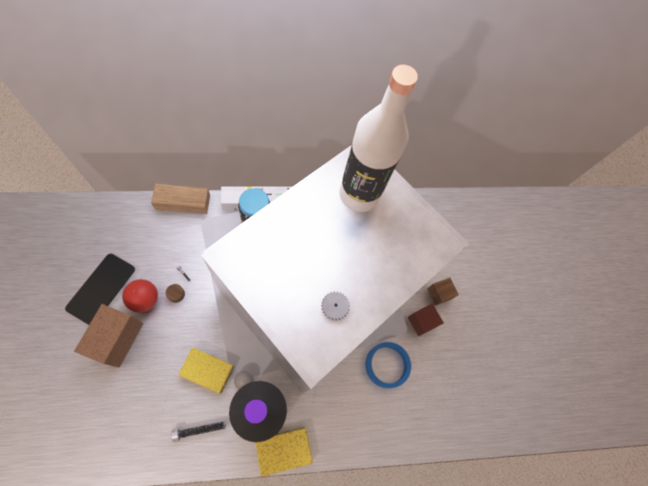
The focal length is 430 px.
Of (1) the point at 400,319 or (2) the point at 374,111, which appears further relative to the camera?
(1) the point at 400,319

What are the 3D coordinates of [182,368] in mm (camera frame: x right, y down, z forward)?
(-285, 252, 854)

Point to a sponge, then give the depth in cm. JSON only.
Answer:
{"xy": [206, 370], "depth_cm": 85.7}

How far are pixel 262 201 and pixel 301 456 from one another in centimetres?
50.7

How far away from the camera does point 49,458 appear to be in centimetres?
80.1

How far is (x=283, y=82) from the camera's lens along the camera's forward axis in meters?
1.146

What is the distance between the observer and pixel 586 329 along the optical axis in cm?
100.2

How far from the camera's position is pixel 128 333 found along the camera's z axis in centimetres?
84.8

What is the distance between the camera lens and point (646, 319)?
1026mm

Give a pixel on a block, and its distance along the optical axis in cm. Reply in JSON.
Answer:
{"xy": [442, 291], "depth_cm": 95.3}

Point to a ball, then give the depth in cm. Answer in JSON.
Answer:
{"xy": [243, 378], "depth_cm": 84.9}

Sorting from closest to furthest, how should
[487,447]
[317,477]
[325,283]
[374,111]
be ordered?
[374,111], [325,283], [487,447], [317,477]

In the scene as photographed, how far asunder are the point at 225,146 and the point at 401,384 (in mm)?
939

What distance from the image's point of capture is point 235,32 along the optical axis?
98.4 cm

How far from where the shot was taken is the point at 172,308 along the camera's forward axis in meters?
0.923

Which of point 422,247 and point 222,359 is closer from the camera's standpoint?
point 422,247

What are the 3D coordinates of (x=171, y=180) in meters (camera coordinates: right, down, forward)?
(-0.568, -0.234, 1.589)

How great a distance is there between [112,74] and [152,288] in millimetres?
586

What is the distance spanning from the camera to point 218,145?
4.598 ft

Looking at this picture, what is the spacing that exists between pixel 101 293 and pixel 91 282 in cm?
3.4
